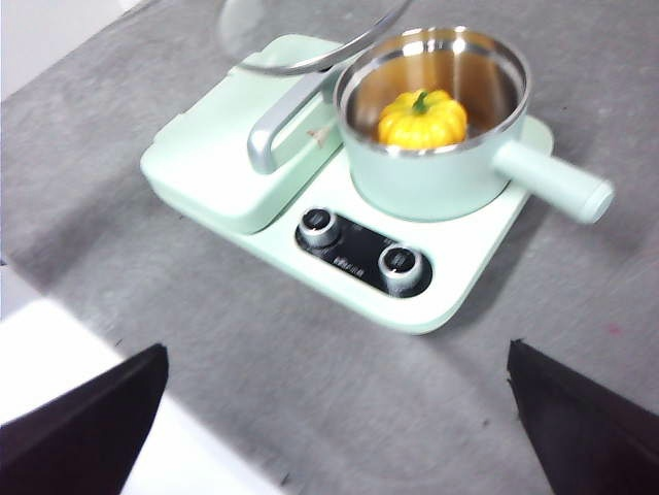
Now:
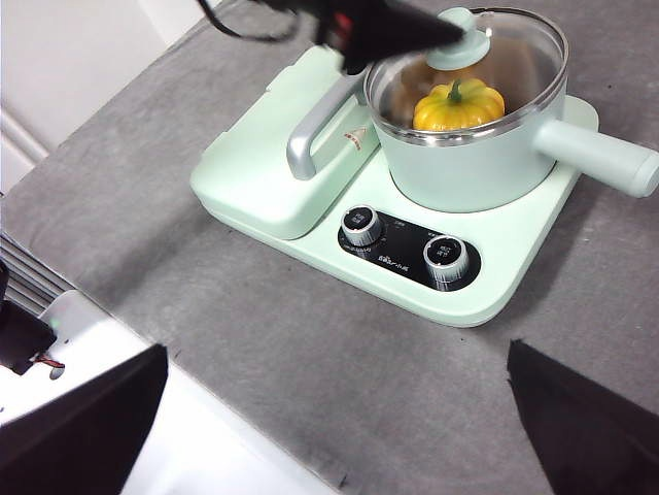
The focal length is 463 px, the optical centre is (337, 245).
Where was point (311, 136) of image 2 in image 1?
[274, 131]
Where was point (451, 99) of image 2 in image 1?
[416, 109]
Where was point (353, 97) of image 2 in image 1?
[319, 95]
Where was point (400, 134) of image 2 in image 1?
[363, 142]
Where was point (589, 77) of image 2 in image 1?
[546, 97]
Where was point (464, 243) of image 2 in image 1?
[419, 254]
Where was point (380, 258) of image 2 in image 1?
[335, 261]
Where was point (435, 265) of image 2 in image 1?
[389, 273]
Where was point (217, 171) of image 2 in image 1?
[173, 156]
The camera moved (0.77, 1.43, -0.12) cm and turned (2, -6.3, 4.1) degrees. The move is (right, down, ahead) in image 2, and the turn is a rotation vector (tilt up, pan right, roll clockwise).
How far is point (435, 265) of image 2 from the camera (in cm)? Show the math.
Match in image 1: (389, 273)
Lens distortion: small
Corrected for the turn = (389, 273) rotated by (-2, 6.3, -4.1) degrees = (444, 284)
Disparity in y = 284 - 265 = 19 px
Pixels from centre = 284 - 245 = 39 px
Depth = (focal length · move down - pixels from centre · move ahead) / disparity = (463 · 1.43 - 39 · (-0.12)) / 19 = (662.09 - (-4.68)) / 19 = 666.77 / 19 = 35.1 cm
